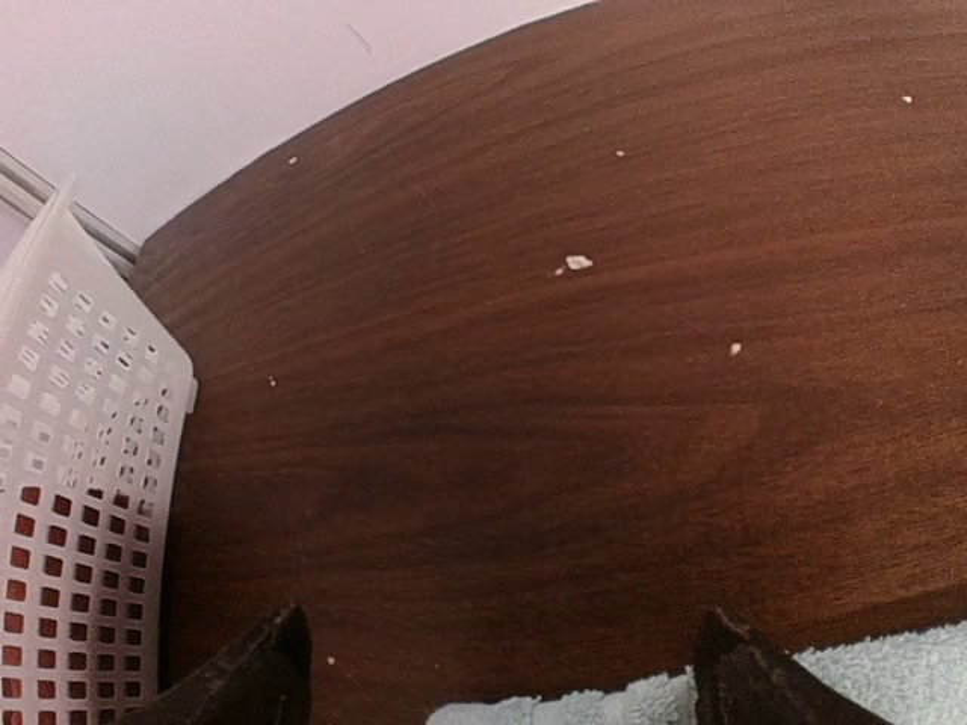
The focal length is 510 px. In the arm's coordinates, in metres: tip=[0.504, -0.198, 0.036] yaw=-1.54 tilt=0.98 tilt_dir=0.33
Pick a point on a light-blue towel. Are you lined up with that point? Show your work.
Light-blue towel: at (890, 674)
Where the gripper would land, going straight down: (540, 639)
Gap right in the image ≈ 0.081 m
Gap up in the image ≈ -0.018 m
Image right, in the arm's axes = (cos(yaw), sin(yaw)) = (cos(-1.54), sin(-1.54)) = (0.031, -1.000)
Image up, in the arm's axes = (-sin(yaw), cos(yaw)) = (1.000, 0.031)
Move = gap right * image right + gap up * image up = 0.081 * (0.031, -1.000) + (-0.018) * (1.000, 0.031) = (-0.015, -0.082) m
Target = tip + move = (0.504, -0.198) + (-0.015, -0.082) = (0.489, -0.280) m
Length of the move = sqrt((-0.015)^2 + (-0.082)^2) = 0.083 m
Lined up (within 0.02 m)? 0.083 >= 0.02, so no
